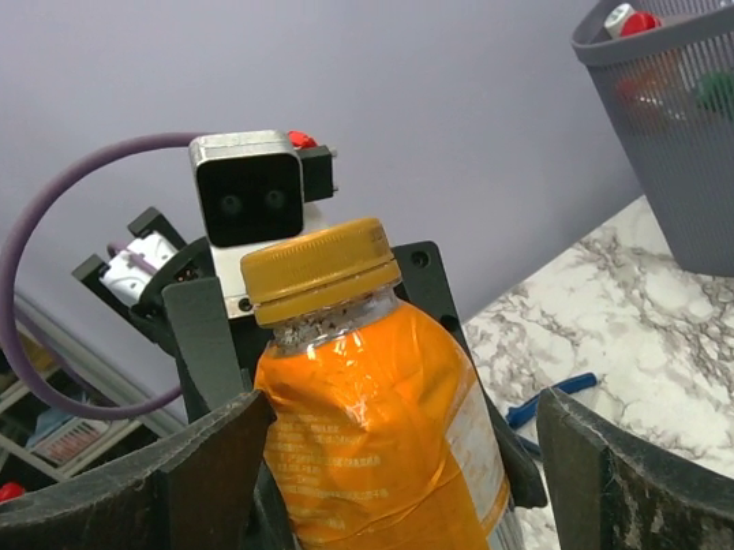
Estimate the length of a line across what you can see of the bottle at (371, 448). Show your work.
True size ≈ 5.8 cm
Endpoints: (274, 476), (488, 415)
Size in the image = √((488 − 274)² + (476 − 415)²) = 223 px
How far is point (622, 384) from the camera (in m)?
0.579
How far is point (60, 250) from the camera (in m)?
0.645
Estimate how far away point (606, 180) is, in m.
0.828
